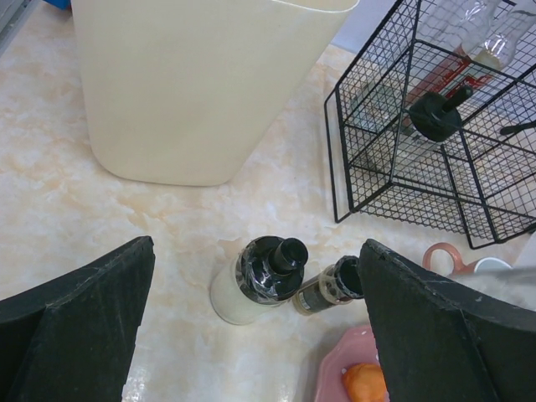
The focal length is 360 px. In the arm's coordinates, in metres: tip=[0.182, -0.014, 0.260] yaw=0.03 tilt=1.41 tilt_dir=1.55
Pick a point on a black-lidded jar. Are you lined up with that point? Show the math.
Black-lidded jar: at (258, 282)
Spot straight below the gripper: (167, 342)
Offset right in the picture ≈ 0.055 m
Offset up in the picture ≈ 0.033 m
Picture right, in the arm's axes = (cos(yaw), sin(yaw)) = (cos(0.03), sin(0.03)) = (1.000, 0.030)
Picture up, in the arm's axes = (-sin(yaw), cos(yaw)) = (-0.030, 1.000)
Move = offset right × picture right + offset up × picture up = 0.055 × (1.000, 0.030) + 0.033 × (-0.030, 1.000) = (0.054, 0.035) m
Goal = tip + move = (0.182, -0.014) + (0.054, 0.035) = (0.236, 0.021) m
Distance to move = √(0.054² + 0.035²) = 0.064 m
Lined up (within 0.02 m)? 0.064 ≥ 0.02, so no
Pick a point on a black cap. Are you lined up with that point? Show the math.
Black cap: at (290, 255)
Spot straight below the gripper: (167, 342)
Offset right in the picture ≈ 0.069 m
Offset up in the picture ≈ 0.048 m
Picture right, in the arm's axes = (cos(yaw), sin(yaw)) = (cos(0.03), sin(0.03)) = (1.000, 0.030)
Picture up, in the arm's axes = (-sin(yaw), cos(yaw)) = (-0.030, 1.000)
Move = offset right × picture right + offset up × picture up = 0.069 × (1.000, 0.030) + 0.048 × (-0.030, 1.000) = (0.068, 0.050) m
Goal = tip + move = (0.182, -0.014) + (0.068, 0.050) = (0.250, 0.036) m
Distance to move = √(0.068² + 0.050²) = 0.084 m
Lined up (within 0.02 m)? 0.084 ≥ 0.02, so no
